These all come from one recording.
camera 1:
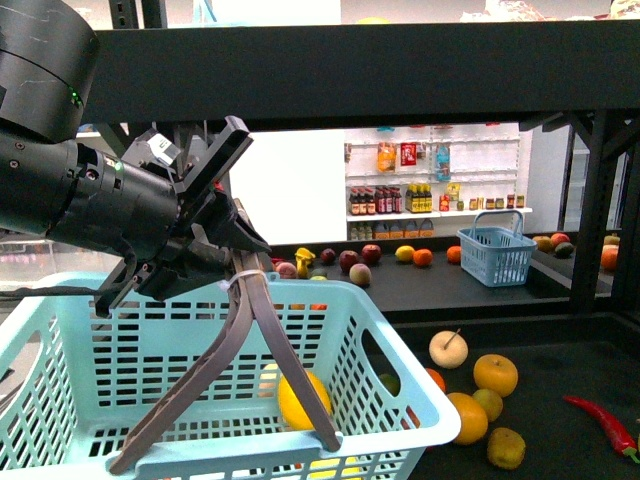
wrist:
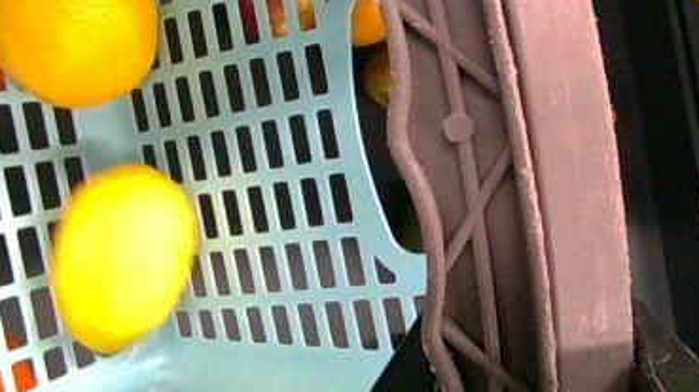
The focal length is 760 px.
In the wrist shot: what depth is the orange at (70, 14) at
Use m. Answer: 0.282
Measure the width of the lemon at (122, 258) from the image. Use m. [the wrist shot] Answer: 0.060
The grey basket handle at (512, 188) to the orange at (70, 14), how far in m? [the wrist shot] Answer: 0.259
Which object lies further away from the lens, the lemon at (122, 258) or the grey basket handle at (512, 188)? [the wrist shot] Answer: lemon
